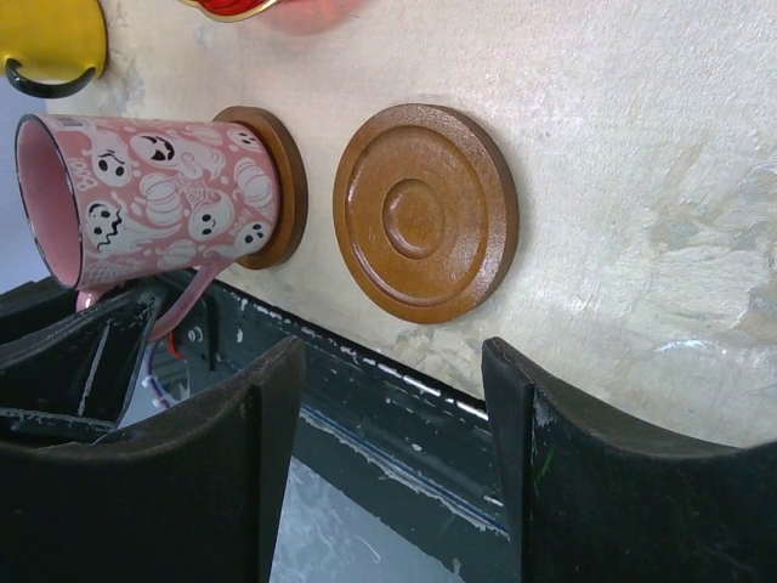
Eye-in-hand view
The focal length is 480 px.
If a right-to-left scan line sweeps across the photo, does it pass the gripper after or before the yellow mug at pixel (x=52, y=39)?
before
Of the two upright gridlines in a rule-of-thirds overlay, which one, left or right, is more distant from the yellow mug at pixel (x=52, y=39)?
right
Would it be incorrect to say the yellow mug at pixel (x=52, y=39) sits farther from the lens than the pink mug at pixel (x=130, y=199)?
no
